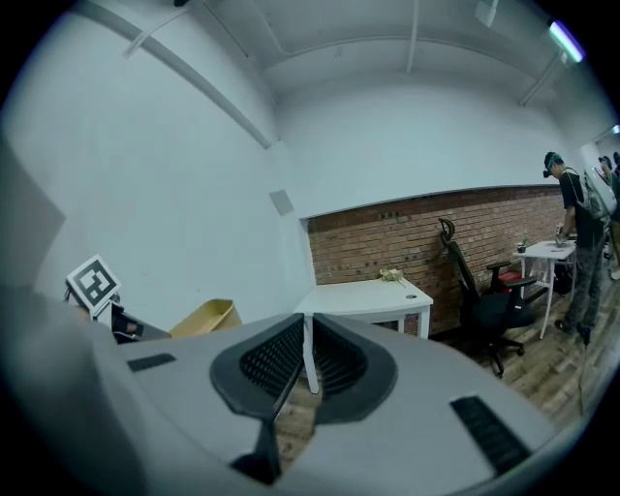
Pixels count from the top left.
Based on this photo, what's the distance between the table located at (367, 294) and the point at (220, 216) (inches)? 40.3 inches
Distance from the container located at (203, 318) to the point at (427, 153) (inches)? 70.1 inches
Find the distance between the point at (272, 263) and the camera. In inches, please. 43.7 inches
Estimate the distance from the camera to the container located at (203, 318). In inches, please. 10.1 inches
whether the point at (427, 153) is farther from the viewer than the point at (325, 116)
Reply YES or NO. NO
